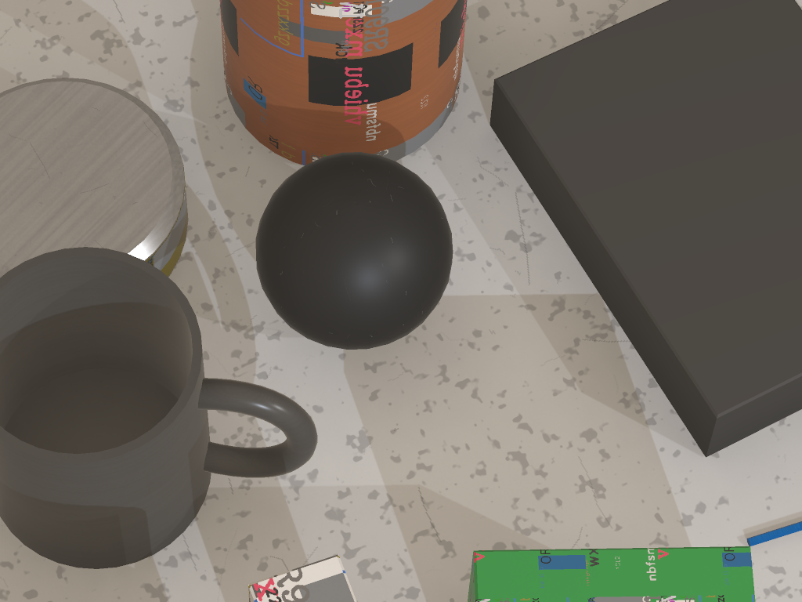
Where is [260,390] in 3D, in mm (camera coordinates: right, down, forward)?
(-44, 28, 887)

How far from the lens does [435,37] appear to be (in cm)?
95.1

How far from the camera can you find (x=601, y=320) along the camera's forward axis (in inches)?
38.72

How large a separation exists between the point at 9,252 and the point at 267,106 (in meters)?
0.104

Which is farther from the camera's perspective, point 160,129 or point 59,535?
point 160,129

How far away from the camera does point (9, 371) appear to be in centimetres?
93.4

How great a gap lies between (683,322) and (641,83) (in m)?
0.095

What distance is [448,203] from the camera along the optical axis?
1004 mm

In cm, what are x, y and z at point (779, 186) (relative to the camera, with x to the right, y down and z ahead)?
(13.0, -3.9, 97.3)

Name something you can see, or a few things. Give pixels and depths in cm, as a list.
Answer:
- mug (106,389): 96.2 cm

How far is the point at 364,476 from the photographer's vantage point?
953 millimetres

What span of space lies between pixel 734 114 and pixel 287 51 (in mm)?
161

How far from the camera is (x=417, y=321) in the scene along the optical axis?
94.6cm

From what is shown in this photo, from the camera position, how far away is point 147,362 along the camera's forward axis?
95.4cm

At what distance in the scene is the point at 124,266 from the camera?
35.34 inches

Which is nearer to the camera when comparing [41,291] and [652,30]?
[41,291]

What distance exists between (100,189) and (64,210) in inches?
0.57
